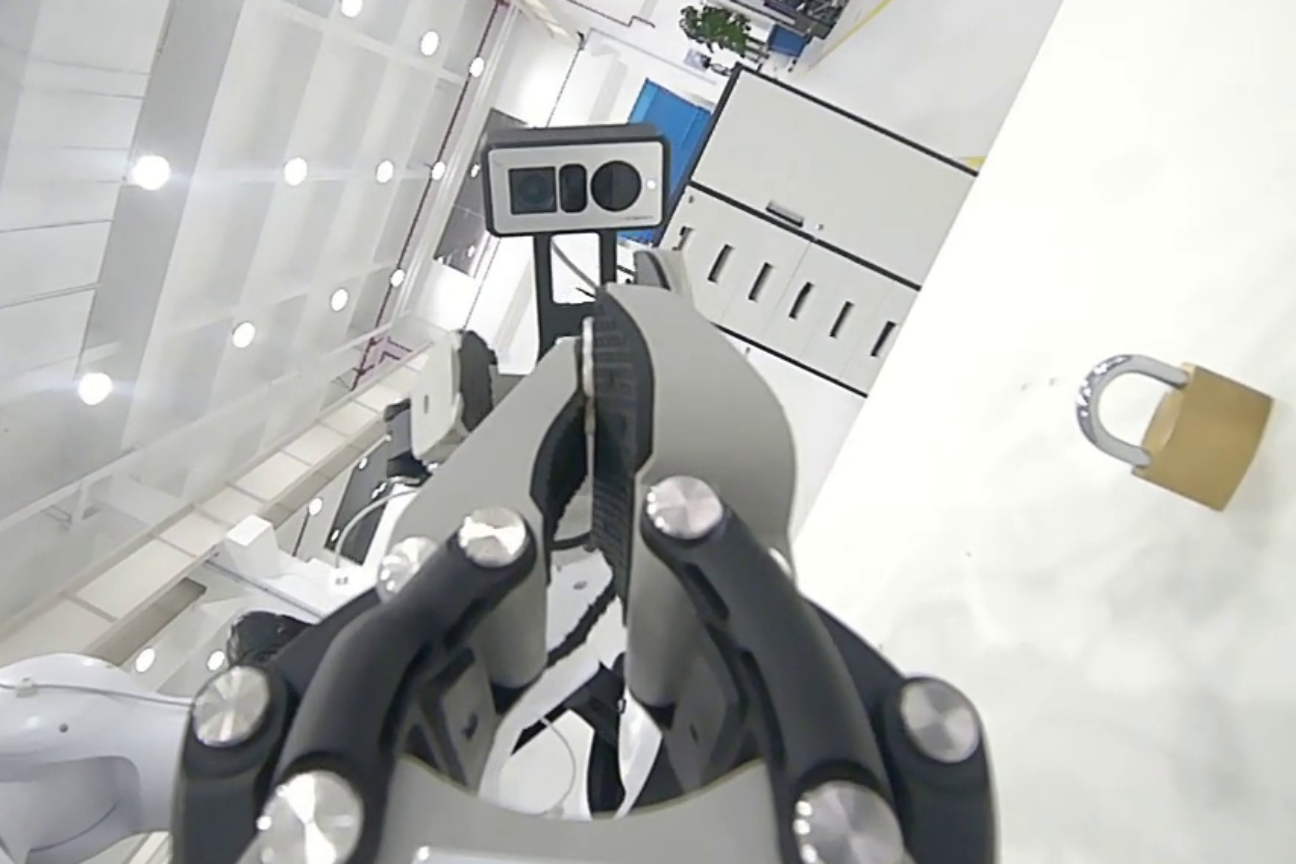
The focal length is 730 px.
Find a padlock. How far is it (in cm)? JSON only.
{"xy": [1196, 457], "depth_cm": 24.4}
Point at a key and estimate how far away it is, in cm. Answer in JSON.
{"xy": [590, 366], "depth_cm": 12.0}
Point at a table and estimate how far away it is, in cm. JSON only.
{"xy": [1240, 73], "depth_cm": 31.5}
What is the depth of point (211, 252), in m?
4.566
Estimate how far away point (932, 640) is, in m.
0.384
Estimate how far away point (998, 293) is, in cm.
46.2
